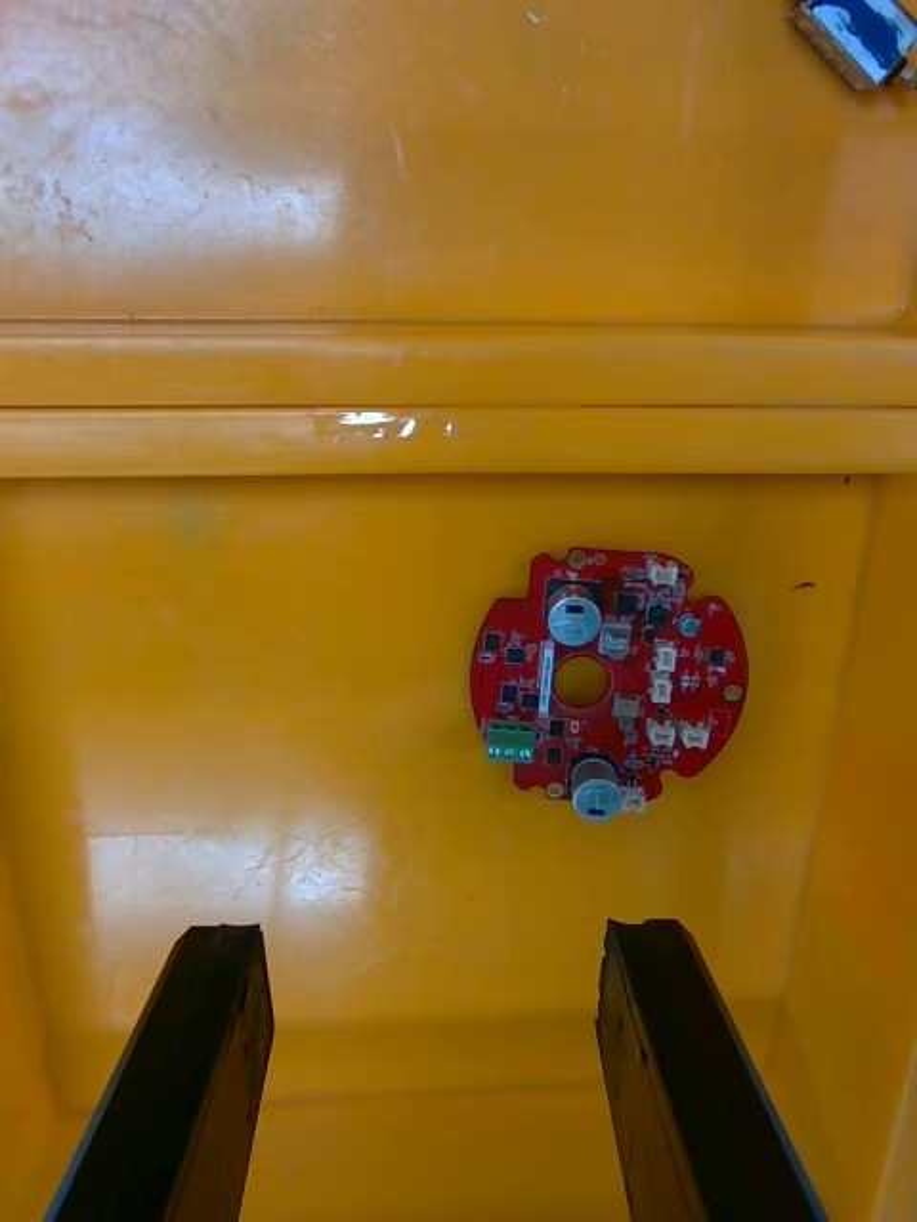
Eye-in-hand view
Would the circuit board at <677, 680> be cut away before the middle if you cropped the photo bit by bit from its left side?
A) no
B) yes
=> A
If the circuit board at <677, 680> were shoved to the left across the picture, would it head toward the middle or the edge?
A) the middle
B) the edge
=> A
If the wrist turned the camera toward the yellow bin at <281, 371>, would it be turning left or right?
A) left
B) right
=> A
